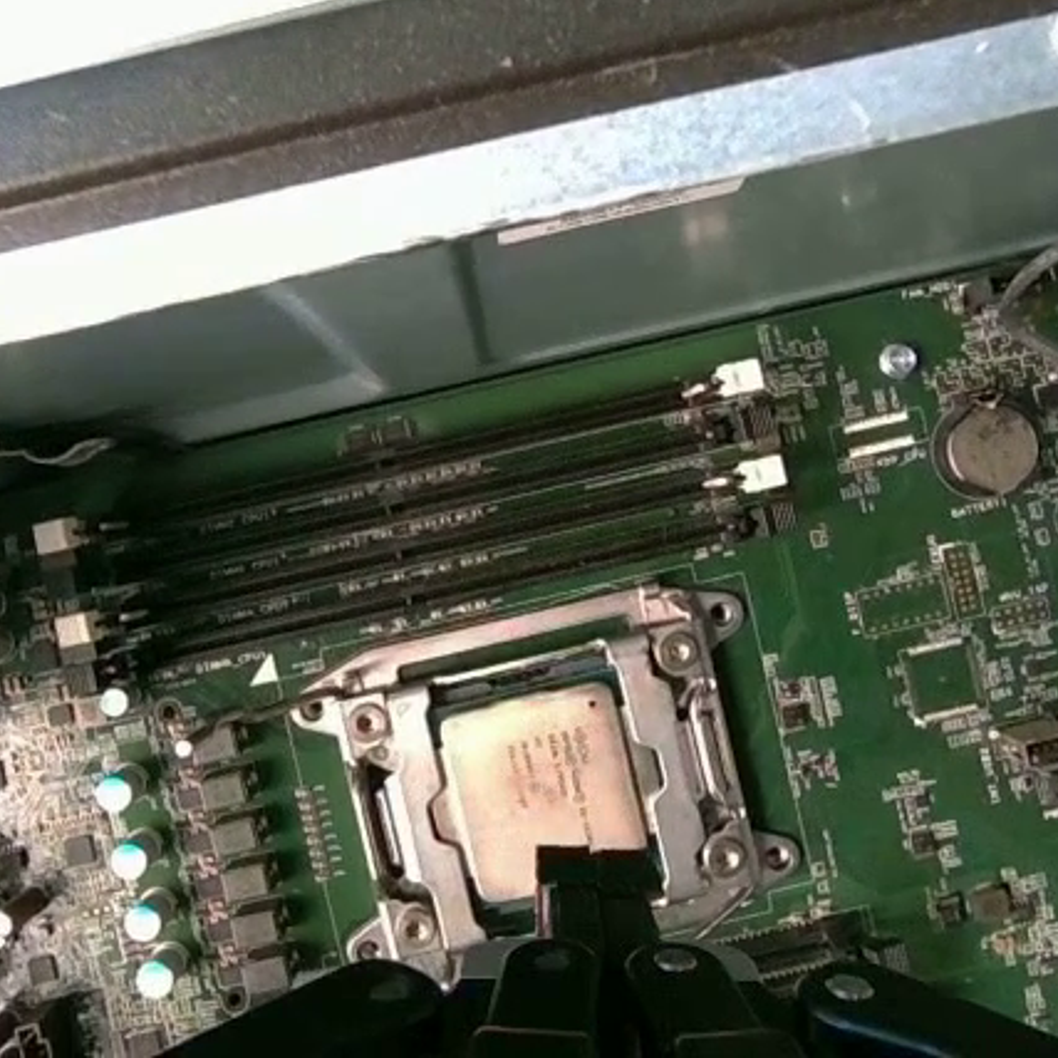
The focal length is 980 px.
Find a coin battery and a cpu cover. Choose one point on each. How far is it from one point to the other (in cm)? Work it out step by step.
Coin battery: pixel (984, 452), depth ≈ 21.5 cm
Cpu cover: pixel (699, 742), depth ≈ 21.3 cm
Offset across the image ≈ 8.9 cm
Depth offset = 21.5 − 21.3 = 0.2 cm
Straight-line distance = √(offset across the image² + depth offset²) = √(8.9² + 0.2²) = 8.9 cm
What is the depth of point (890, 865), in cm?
21.8
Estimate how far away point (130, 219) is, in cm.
7.3
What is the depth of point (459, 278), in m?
0.129
